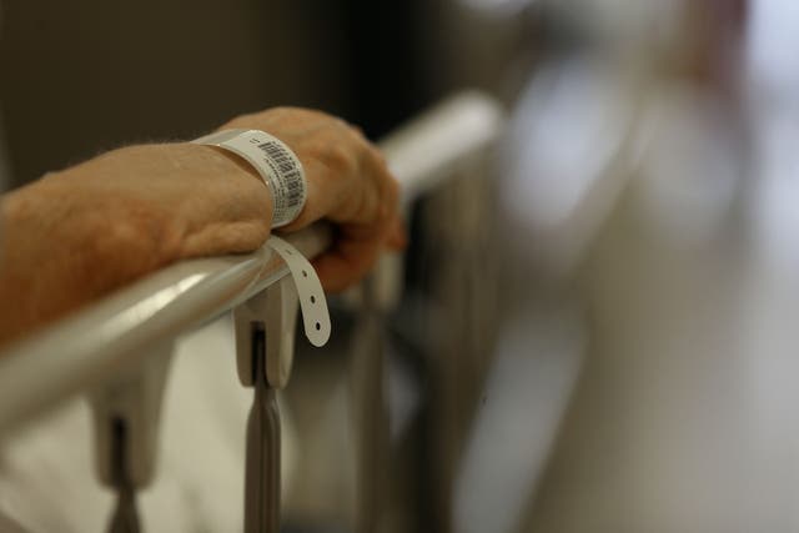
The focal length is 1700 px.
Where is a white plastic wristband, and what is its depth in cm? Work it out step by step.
Location: (267, 167)
Opposite edges: (231, 130), (303, 205)
Apparent size = √((303 − 231)² + (205 − 130)²) = 104 px
Real size ≈ 5.2 cm
Depth = focal length × real size / apparent size = 1700 × 5.2 / 104 = 85.0 cm
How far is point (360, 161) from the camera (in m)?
0.936
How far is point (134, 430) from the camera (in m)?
0.841
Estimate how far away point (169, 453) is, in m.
1.243
